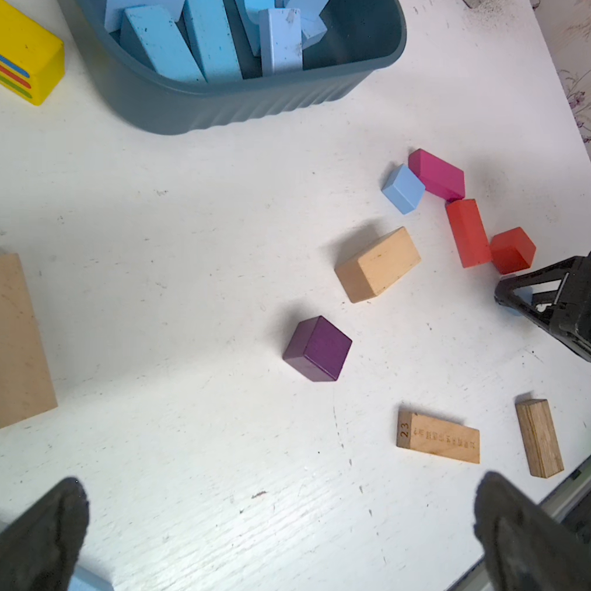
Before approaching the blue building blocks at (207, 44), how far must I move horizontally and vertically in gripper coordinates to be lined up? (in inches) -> 2.1 in left / 3.8 in up
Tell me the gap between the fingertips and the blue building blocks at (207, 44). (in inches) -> ~10.8 in
